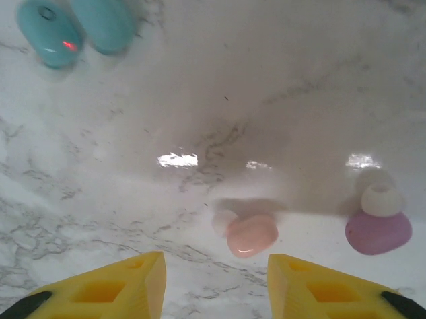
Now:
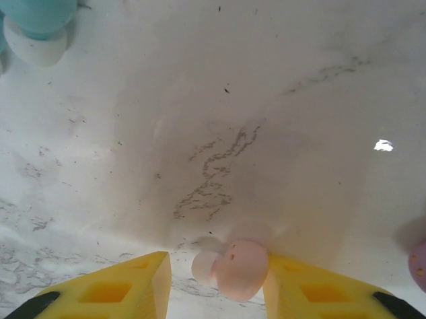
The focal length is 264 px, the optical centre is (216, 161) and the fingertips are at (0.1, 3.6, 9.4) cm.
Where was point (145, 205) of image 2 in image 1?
[158, 180]
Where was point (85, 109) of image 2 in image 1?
[124, 103]
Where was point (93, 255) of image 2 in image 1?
[109, 223]
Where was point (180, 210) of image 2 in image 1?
[184, 185]
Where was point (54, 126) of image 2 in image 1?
[98, 114]
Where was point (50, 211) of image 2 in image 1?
[80, 183]
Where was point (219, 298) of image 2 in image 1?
[207, 264]
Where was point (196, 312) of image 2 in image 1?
[188, 277]
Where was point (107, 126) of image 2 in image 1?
[138, 117]
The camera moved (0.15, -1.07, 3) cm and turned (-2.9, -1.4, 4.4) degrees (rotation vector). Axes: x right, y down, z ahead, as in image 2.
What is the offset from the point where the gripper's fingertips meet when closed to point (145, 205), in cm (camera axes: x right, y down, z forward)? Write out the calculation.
Match in image 1: (158, 180)
Lens distortion: small
Without the rotation = (158, 180) rotated by (2.9, 1.4, -4.4) degrees = (166, 171)
Parallax in y = 171 - 205 = -34 px
Pixels from centre = 171 - 161 = 10 px
Depth = (focal length * move down - pixels from centre * move ahead) / parallax = (264 * (-1.07) - 10 * 3) / (-34) = (-282.48 - 30) / (-34) = -312.48 / (-34) = 9.2 cm
Right of the camera = (x - centre x) * depth / focal length = (145 - 216) * 9.2 / 264 = -2.5 cm
Down from the camera = (y - centre y) * depth / focal length = (205 - 161) * 9.2 / 264 = 1.5 cm
Offset = (right, down, depth) - fingertips = (-2.5, 1.5, 9.2) - (0.1, 3.6, 9.4) = (-2.6, -2.1, -0.2) cm
If I closed now, would that point be between the fingertips? no
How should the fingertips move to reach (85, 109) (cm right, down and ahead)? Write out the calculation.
Match in image 1: (124, 103)
Lens distortion: small
Without the rotation = (124, 103) rotated by (2.9, 1.4, -4.4) degrees = (125, 96)
Parallax in x = 125 - 85 = 40 px
Pixels from centre = 125 - 216 = -91 px
Depth = (focal length * move right - pixels from centre * move ahead) / parallax = (264 * 0.15 - (-91) * 3) / 40 = (39.6 - (-273)) / 40 = 312.6 / 40 = 7.8 cm
Right of the camera = (x - centre x) * depth / focal length = (85 - 216) * 7.8 / 264 = -3.9 cm
Down from the camera = (y - centre y) * depth / focal length = (109 - 161) * 7.8 / 264 = -1.5 cm
Offset = (right, down, depth) - fingertips = (-3.9, -1.5, 7.8) - (0.1, 3.6, 9.4) = (-4.0, -5.1, -1.6) cm
If I closed now, would that point be between the fingertips? no
